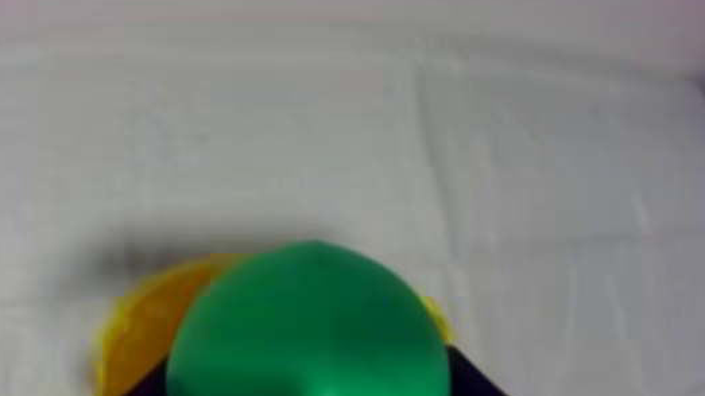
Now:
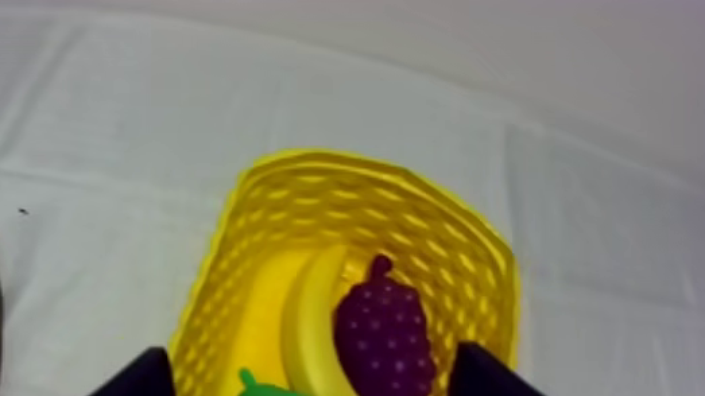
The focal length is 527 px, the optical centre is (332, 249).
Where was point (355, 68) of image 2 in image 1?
[219, 40]
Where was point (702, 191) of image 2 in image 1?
[646, 85]
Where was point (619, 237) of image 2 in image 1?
[560, 175]
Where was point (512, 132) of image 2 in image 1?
[423, 73]
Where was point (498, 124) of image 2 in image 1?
[404, 67]
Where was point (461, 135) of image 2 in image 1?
[362, 96]
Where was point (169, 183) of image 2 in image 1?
[41, 274]
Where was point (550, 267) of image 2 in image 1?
[487, 240]
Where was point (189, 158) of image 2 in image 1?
[53, 233]
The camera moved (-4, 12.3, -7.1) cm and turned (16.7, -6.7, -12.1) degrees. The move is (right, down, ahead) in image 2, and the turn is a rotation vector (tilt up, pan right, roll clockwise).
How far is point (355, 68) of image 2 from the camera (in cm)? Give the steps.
Match in image 1: (219, 40)
Lens distortion: too large to triangulate
Estimated depth ≈ 50.1 cm
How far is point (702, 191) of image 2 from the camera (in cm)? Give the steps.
Match in image 1: (646, 85)
Lens distortion: too large to triangulate
Estimated depth ≈ 58.2 cm
